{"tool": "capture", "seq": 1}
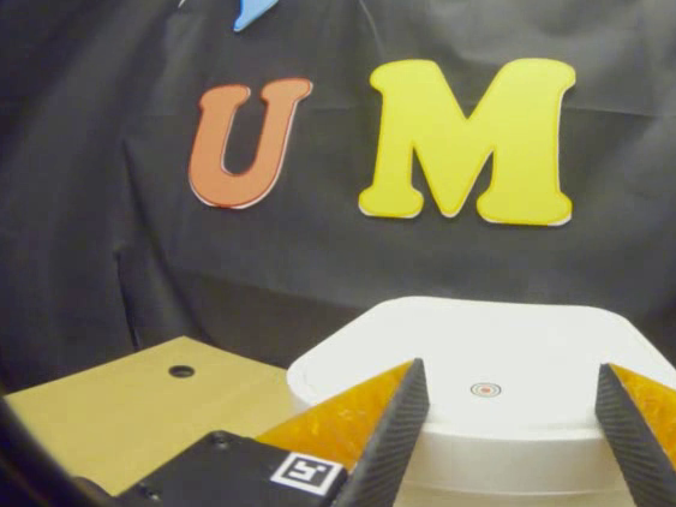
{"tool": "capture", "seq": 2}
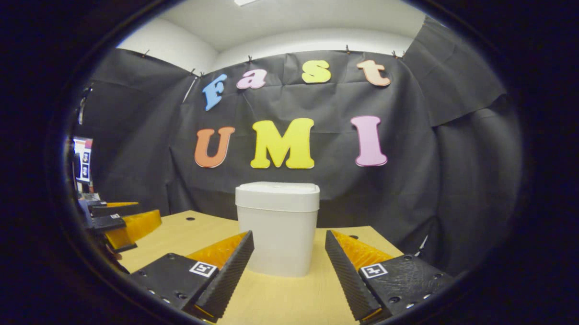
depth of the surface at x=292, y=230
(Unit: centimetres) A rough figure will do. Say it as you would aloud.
thirty-two centimetres
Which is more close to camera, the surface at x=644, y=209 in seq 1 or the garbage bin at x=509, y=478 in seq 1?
the garbage bin at x=509, y=478 in seq 1
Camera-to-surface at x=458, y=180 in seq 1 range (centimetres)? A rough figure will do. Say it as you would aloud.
fifty-six centimetres
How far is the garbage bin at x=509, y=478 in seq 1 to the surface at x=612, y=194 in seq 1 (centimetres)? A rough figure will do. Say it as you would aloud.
fifty centimetres
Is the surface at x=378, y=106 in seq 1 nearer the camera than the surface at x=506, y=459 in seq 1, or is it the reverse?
the surface at x=506, y=459 in seq 1
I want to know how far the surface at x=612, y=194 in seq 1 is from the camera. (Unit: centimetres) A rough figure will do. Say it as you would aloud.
forty-four centimetres
